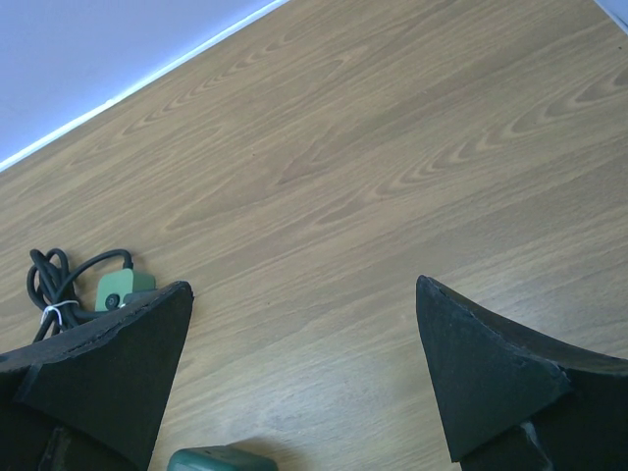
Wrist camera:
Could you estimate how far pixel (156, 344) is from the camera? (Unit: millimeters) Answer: 120
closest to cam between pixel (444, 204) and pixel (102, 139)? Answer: pixel (444, 204)
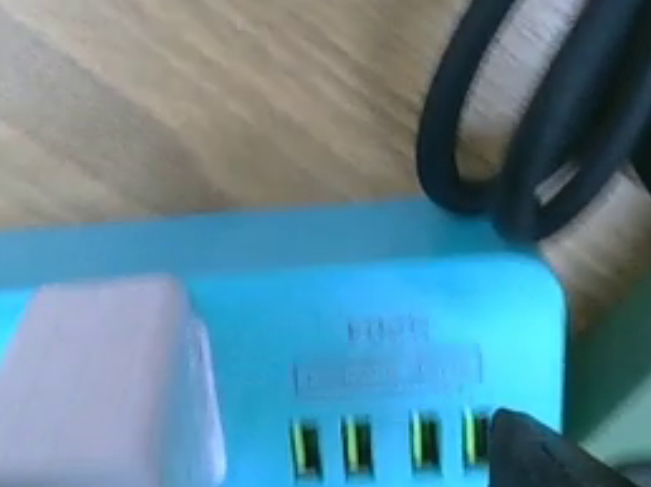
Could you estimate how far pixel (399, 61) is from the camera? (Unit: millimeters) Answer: 184
